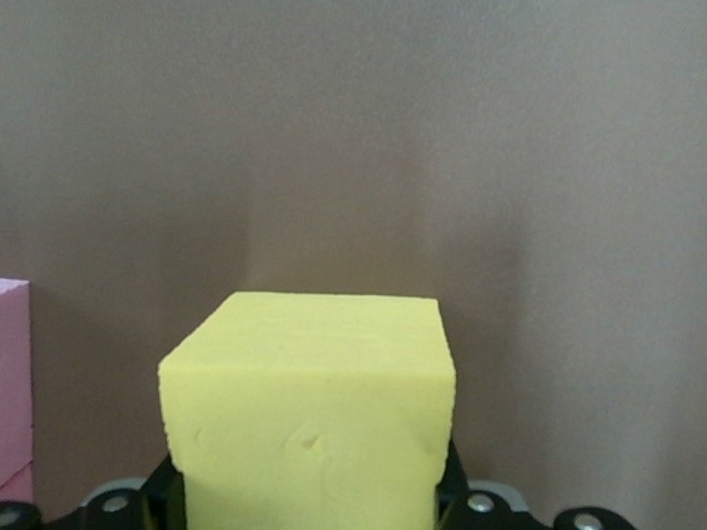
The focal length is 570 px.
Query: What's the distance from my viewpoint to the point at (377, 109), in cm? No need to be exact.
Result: Maybe 16 centimeters.
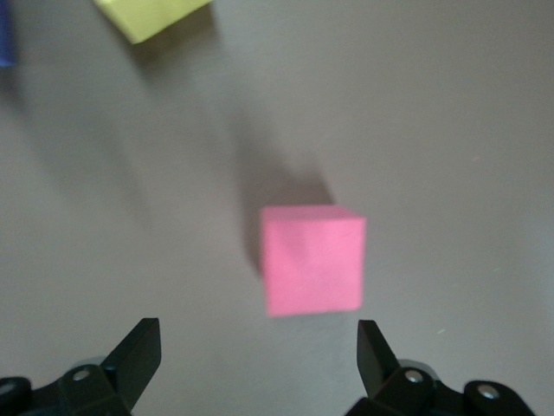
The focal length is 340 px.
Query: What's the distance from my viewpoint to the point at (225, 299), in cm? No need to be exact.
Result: Maybe 26 centimeters.
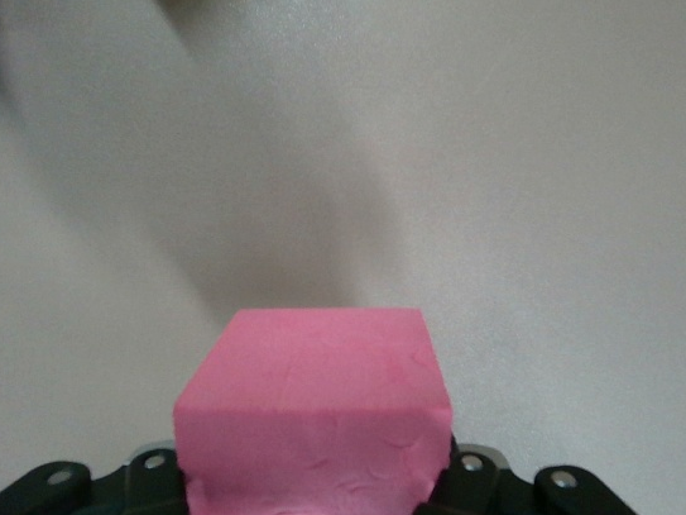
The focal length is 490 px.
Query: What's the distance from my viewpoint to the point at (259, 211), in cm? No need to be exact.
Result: Maybe 22 centimeters.
